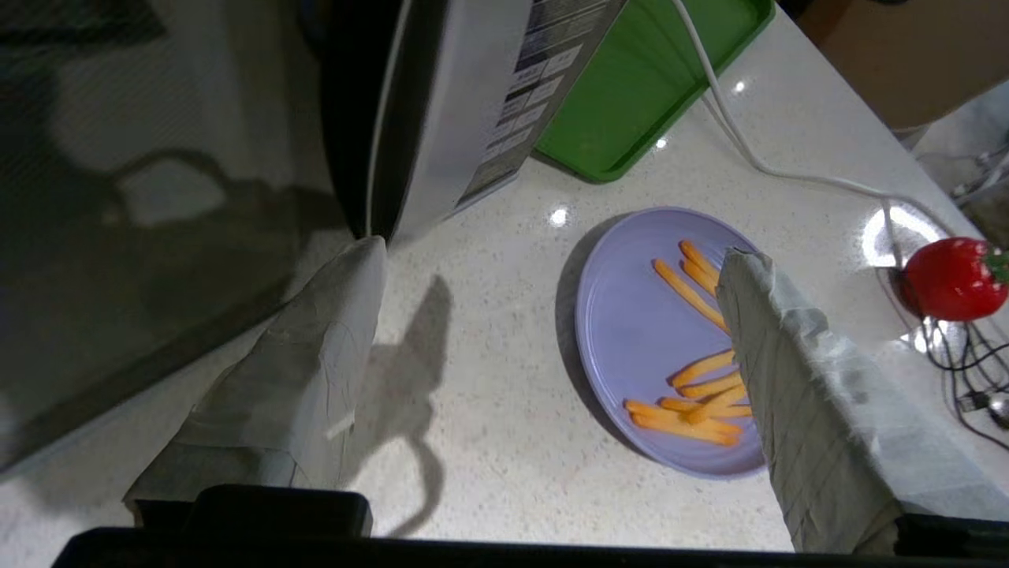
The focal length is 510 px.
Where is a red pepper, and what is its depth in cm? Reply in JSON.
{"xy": [951, 278], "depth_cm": 42.6}
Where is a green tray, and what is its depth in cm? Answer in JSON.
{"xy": [630, 102], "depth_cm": 43.3}
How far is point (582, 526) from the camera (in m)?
0.31
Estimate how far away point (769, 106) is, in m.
0.49
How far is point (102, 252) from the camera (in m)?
0.15
